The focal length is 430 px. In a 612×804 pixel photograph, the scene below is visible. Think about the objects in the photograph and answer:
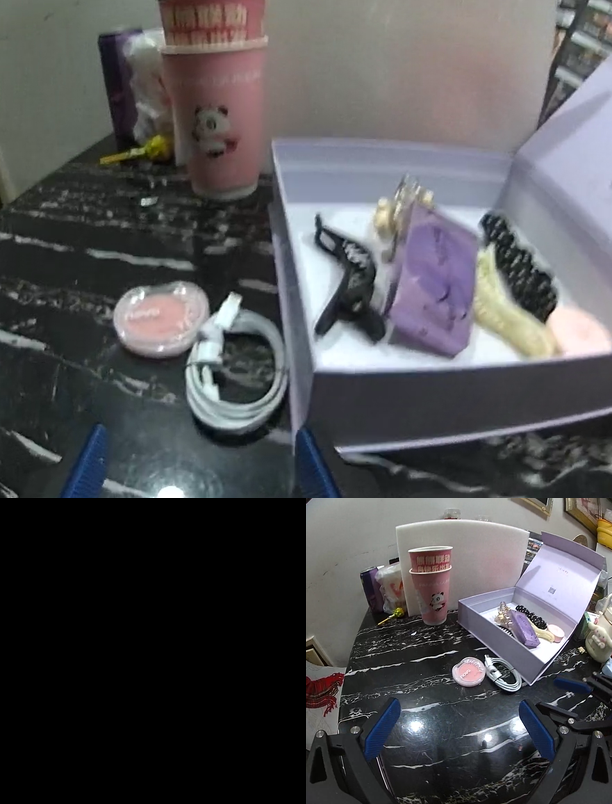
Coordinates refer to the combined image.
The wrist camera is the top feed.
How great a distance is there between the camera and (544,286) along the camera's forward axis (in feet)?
0.822

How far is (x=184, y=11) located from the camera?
26.4cm

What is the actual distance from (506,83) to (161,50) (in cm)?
28.0

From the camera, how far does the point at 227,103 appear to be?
310 mm

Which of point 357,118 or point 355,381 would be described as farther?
point 357,118

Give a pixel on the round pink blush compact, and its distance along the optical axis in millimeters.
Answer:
[161,320], 225 millimeters

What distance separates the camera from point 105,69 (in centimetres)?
44.1

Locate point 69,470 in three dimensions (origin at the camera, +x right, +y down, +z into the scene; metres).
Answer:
(-0.052, 0.050, 0.076)

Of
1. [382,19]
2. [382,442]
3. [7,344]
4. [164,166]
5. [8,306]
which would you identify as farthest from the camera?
[164,166]

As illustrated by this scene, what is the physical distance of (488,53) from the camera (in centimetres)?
31.0

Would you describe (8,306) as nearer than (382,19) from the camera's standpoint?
Yes

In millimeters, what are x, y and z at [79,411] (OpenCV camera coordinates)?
(-111, 80, 179)

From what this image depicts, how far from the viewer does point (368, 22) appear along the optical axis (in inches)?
12.43

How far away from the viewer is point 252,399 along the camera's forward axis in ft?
0.649

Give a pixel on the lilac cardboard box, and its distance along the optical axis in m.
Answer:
(454, 397), 0.163 m

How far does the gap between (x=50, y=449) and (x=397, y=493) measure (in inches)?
6.41

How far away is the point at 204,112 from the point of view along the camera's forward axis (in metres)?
0.311

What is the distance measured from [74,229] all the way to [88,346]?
0.144 m

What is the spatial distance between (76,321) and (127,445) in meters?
0.100
